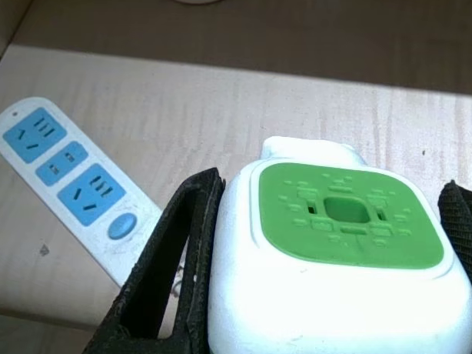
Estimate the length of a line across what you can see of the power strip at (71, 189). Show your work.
Physical size ≈ 5.5 cm
Endpoints: (49, 209), (107, 157)
Size in pixels = sqrt((107 - 49)^2 + (209 - 157)^2) = 78 px
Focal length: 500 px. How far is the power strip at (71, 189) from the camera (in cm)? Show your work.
Depth = focal length * physical size / size in pixels = 500 * 5.5 / 78 = 35.3 cm
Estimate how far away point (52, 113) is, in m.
0.39
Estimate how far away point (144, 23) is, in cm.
43.0
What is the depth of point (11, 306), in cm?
35.6
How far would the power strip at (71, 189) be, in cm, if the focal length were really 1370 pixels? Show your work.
Depth = focal length * physical size / size in pixels = 1370 * 5.5 / 78 = 96.6 cm
